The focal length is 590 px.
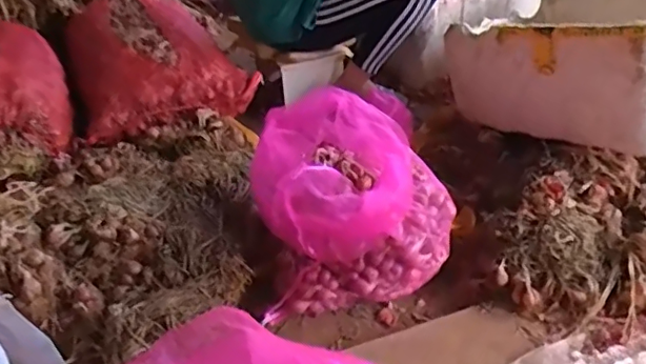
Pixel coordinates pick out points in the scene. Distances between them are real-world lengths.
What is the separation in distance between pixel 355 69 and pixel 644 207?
2.654ft

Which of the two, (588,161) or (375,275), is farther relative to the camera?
(588,161)

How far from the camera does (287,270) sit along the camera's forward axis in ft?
3.90

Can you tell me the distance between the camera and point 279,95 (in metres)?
1.71

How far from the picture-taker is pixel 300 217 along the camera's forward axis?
3.326 feet

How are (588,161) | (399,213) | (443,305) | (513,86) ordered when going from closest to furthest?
(399,213) < (443,305) < (588,161) < (513,86)

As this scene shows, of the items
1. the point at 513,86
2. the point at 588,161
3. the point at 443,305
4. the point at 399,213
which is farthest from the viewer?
the point at 513,86

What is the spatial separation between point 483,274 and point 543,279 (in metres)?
0.11

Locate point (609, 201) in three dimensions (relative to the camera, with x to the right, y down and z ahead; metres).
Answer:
(0.588, 0.040, 1.213)

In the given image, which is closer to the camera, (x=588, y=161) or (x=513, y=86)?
(x=588, y=161)

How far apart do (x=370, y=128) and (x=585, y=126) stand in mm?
548

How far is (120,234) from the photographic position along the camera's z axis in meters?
1.07

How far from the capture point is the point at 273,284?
4.178 feet

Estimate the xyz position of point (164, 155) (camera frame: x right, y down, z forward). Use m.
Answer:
(-0.360, -0.061, 1.345)

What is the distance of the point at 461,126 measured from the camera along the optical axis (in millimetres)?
1582

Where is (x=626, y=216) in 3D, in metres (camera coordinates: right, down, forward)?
(0.603, 0.068, 1.175)

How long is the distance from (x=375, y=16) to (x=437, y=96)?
345 mm

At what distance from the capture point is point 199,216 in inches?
47.30

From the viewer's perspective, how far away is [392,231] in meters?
1.02

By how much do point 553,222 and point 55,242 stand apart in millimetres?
894

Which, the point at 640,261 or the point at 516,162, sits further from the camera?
the point at 516,162

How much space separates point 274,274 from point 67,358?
43.3 cm

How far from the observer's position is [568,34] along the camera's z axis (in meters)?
1.25
